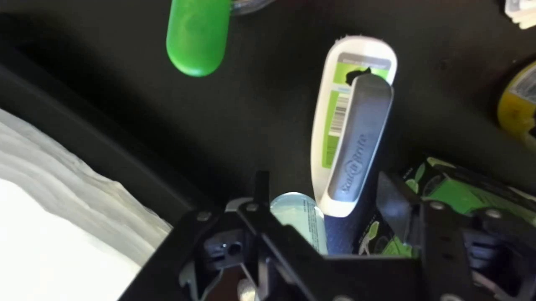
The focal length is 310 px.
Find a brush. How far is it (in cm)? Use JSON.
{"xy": [360, 138], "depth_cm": 14.8}
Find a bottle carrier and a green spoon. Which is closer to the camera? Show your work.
Bottle carrier: at (460, 196), depth ≈ 17.4 cm
Green spoon: at (197, 38), depth ≈ 11.3 cm
Depths: 11.3 < 17.4
Closer to the camera: green spoon
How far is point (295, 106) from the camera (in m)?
0.213
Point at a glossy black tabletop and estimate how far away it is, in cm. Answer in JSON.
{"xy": [259, 121], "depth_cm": 22.0}
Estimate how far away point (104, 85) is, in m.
0.214
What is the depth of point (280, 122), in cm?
22.0
